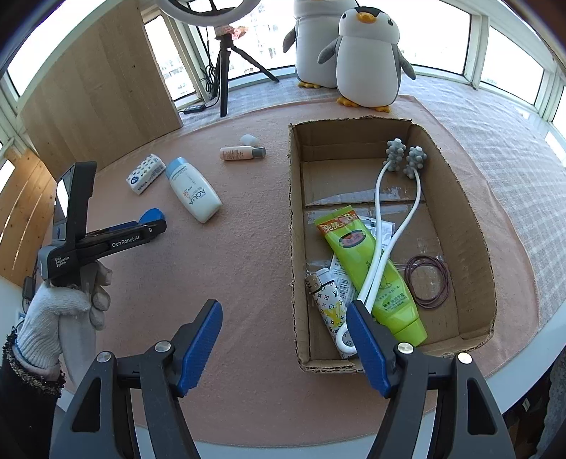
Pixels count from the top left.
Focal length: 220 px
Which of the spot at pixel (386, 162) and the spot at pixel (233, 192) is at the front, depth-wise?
spot at pixel (386, 162)
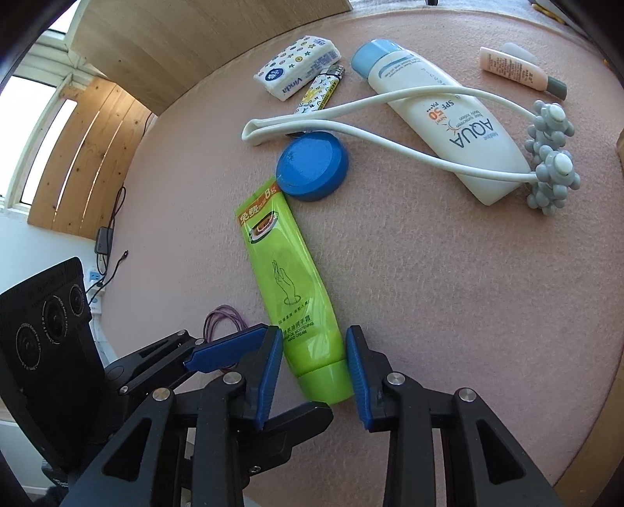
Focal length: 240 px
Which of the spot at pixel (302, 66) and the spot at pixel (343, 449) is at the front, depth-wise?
spot at pixel (343, 449)
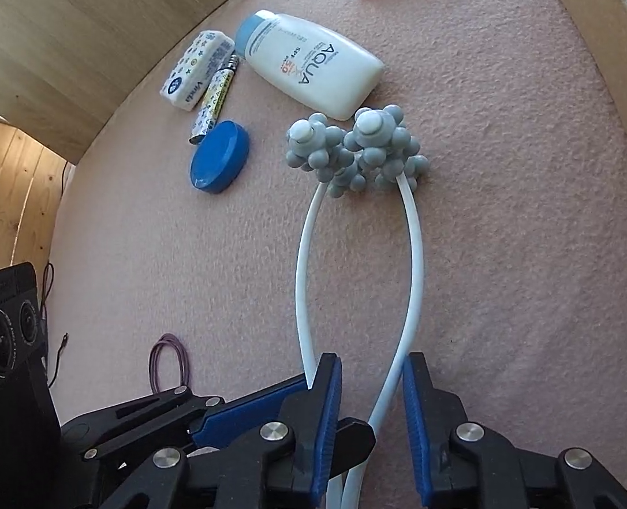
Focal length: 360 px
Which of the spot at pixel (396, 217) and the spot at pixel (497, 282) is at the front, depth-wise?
spot at pixel (497, 282)
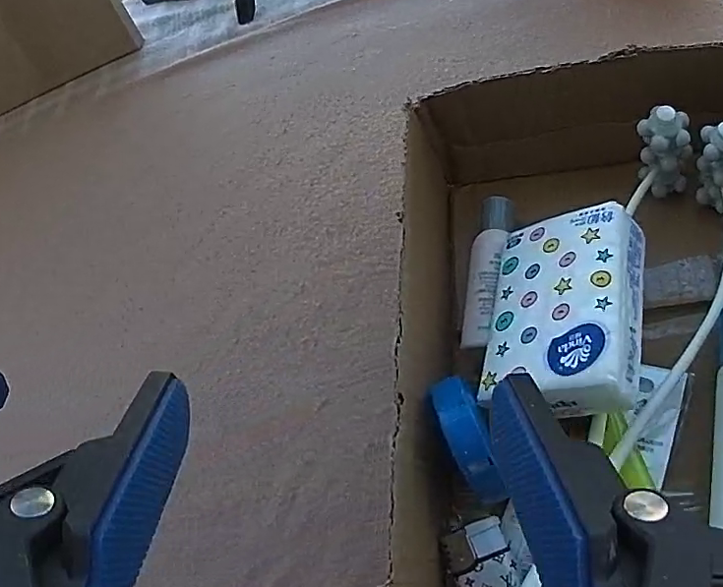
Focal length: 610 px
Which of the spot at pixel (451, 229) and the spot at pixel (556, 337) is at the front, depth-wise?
spot at pixel (556, 337)
